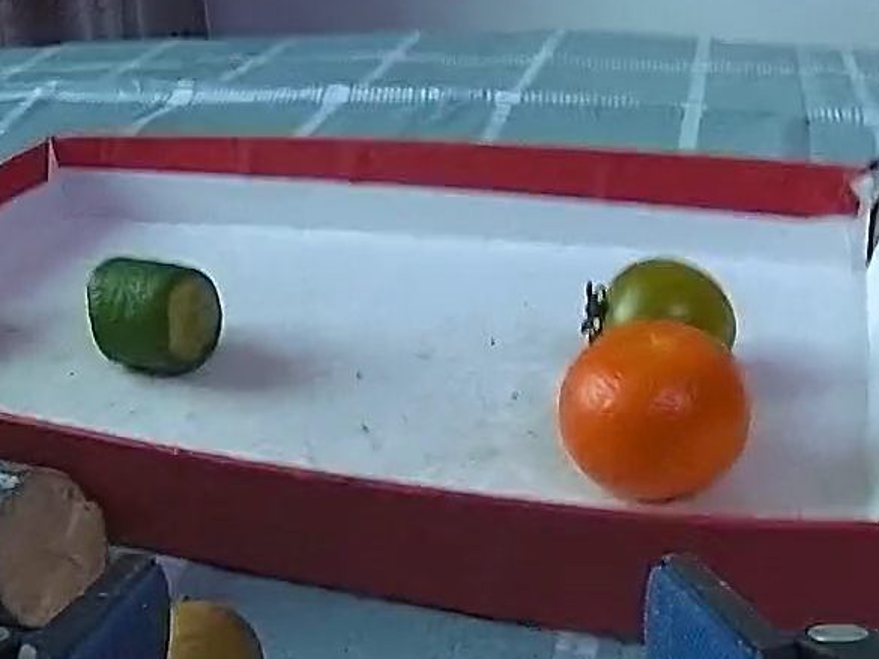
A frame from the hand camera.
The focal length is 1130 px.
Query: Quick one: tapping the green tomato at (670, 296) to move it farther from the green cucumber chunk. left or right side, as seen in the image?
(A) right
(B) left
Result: (B) left
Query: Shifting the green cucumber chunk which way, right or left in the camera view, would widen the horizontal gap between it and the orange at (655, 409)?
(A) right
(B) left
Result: (B) left
